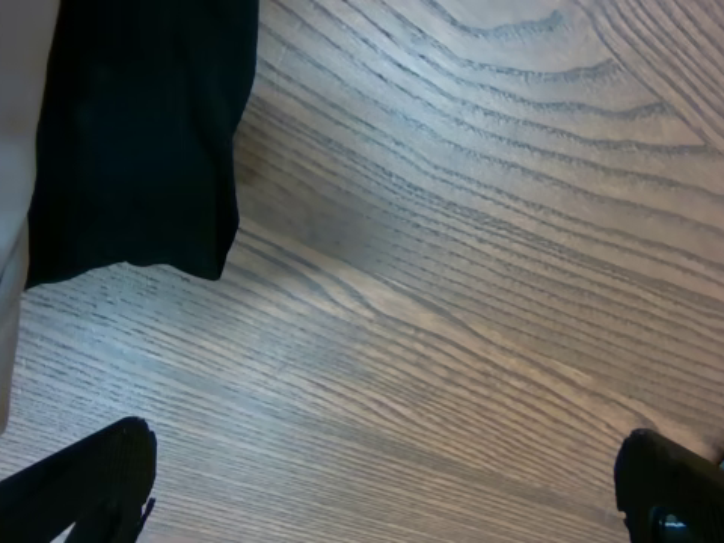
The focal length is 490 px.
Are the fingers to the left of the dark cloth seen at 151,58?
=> No
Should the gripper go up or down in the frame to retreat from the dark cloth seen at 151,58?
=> Down
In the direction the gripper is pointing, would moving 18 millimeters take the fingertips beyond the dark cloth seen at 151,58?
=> No
